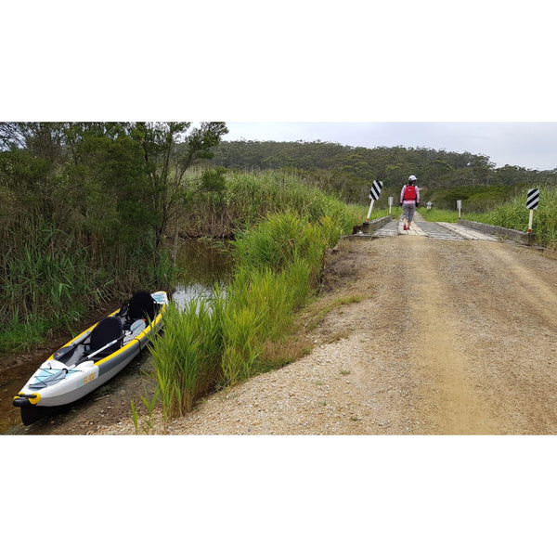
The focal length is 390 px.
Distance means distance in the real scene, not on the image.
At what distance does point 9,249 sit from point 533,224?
12480 millimetres

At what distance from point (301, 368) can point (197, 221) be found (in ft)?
39.3

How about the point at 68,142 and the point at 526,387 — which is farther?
the point at 68,142

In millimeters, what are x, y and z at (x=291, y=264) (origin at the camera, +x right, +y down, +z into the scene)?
(270, -310, 8438)

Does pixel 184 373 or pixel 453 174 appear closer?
pixel 184 373

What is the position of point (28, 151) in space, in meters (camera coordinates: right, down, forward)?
(-4.43, -2.24, 6.95)

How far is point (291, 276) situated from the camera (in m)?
7.41

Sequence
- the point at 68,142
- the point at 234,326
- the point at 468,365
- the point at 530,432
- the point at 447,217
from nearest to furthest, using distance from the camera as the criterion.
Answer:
the point at 530,432, the point at 468,365, the point at 234,326, the point at 68,142, the point at 447,217

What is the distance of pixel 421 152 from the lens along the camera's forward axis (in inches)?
931

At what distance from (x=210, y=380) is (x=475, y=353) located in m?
3.08

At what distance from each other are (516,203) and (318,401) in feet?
42.5

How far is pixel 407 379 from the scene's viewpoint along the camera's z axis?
375cm

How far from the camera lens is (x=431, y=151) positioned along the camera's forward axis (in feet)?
80.7

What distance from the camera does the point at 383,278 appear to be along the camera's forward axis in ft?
22.8

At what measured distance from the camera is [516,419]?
3.18 metres

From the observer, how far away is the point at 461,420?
10.4 ft

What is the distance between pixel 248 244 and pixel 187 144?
312cm

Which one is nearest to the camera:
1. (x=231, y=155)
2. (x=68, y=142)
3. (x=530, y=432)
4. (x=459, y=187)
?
(x=530, y=432)

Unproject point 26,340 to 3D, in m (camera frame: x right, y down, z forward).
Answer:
(-4.48, 1.10, 6.98)

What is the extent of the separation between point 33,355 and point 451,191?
81.5 feet

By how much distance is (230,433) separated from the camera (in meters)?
3.38

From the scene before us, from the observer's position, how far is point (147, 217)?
945cm
